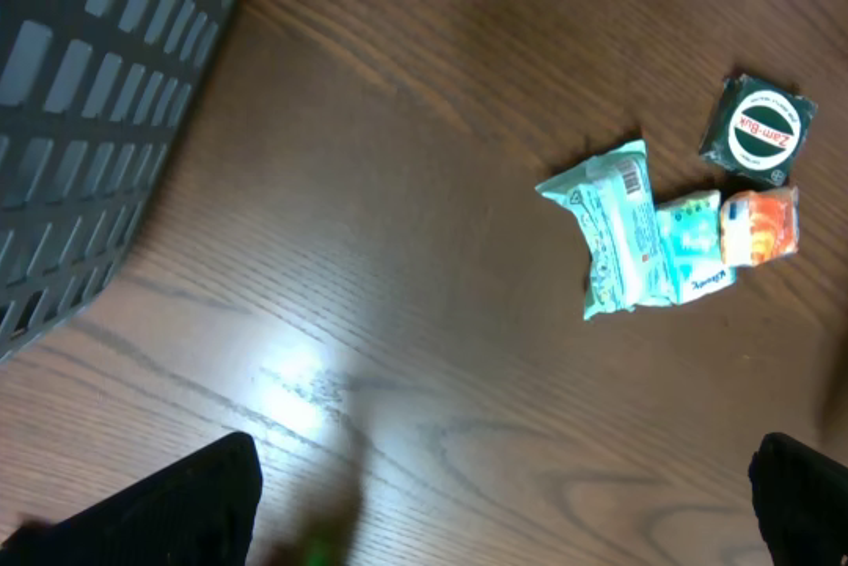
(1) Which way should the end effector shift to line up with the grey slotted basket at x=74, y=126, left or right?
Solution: left
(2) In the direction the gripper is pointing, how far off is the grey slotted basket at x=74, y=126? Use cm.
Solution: 13.6 cm
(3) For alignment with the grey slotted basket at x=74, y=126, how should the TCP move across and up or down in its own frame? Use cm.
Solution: left: 16.9 cm and up: 4.0 cm
